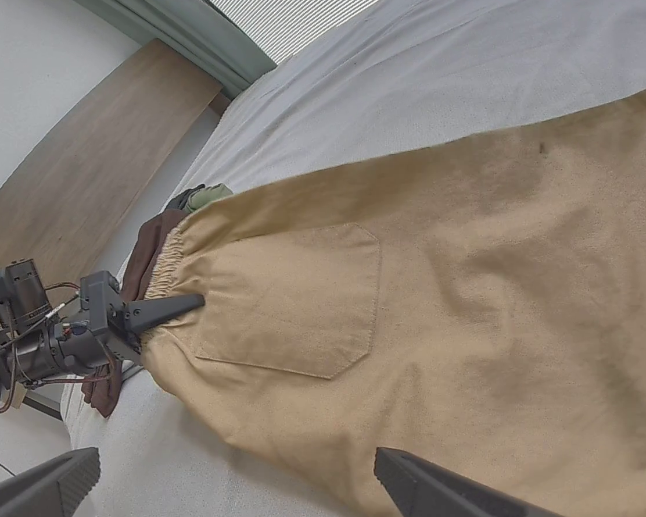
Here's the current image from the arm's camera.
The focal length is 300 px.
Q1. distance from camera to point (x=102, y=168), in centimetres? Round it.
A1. Somewhere near 82 cm.

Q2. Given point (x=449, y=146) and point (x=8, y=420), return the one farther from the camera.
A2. Looks like point (x=8, y=420).

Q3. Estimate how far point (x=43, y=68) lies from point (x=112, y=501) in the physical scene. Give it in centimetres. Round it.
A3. Estimated: 141 cm.

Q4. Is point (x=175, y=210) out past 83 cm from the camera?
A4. No

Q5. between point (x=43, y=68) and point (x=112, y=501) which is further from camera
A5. I'd go with point (x=43, y=68).

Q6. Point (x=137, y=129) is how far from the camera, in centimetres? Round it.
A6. About 94 cm from the camera.

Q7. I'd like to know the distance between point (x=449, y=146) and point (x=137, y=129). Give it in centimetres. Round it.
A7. Estimated: 113 cm.

